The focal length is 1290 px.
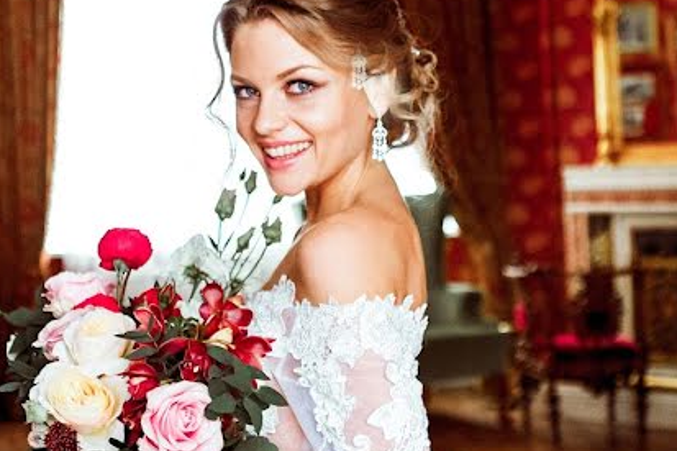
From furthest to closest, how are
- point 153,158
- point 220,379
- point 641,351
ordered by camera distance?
point 153,158
point 641,351
point 220,379

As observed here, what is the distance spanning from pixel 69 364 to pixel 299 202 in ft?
18.9

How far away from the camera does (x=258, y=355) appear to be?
4.54ft

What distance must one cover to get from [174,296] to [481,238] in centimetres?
629

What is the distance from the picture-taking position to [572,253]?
7394 millimetres

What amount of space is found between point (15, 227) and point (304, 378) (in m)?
6.38

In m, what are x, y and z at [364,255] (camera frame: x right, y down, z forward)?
(0.03, 0.03, 1.53)

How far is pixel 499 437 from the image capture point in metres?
6.62

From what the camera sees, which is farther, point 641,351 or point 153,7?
point 153,7

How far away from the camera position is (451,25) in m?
7.61

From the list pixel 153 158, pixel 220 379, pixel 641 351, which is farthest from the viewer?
pixel 153 158

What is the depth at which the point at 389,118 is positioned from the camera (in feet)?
5.60

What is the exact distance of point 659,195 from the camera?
279 inches

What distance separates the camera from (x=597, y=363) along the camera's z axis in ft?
20.8

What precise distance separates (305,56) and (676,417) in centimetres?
581

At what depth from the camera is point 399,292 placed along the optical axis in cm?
154

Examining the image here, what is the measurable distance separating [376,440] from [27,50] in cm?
651

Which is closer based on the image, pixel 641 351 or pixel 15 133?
pixel 641 351

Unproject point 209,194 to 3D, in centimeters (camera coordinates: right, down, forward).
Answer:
(-74, -18, 740)

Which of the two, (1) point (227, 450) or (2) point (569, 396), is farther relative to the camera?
(2) point (569, 396)

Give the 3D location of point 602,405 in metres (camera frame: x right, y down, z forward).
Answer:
(1.45, 0.99, 7.16)

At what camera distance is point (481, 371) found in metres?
6.61

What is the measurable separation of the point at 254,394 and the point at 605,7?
634cm
